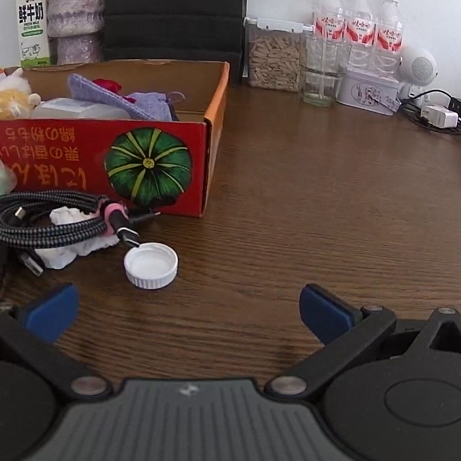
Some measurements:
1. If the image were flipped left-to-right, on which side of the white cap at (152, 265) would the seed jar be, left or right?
left
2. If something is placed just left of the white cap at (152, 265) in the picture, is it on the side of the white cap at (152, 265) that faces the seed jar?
no
